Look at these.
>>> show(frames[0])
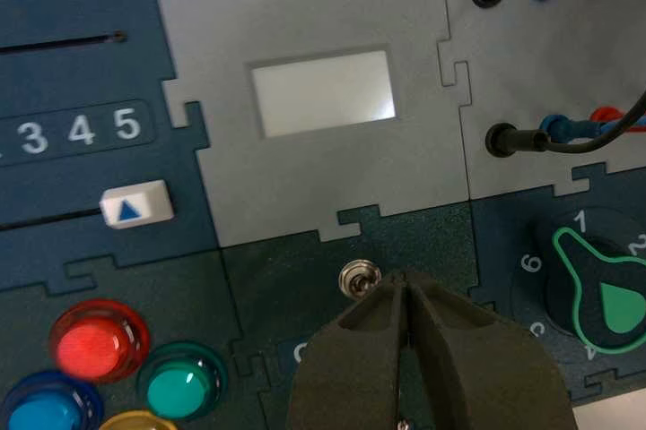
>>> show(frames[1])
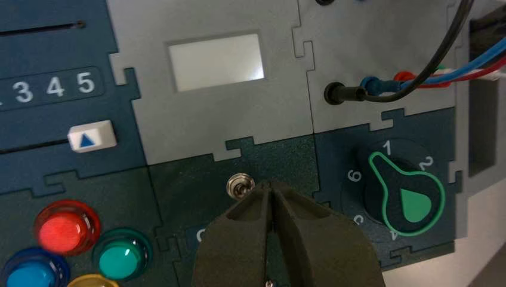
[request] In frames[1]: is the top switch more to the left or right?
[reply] left
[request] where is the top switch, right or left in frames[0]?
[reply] left
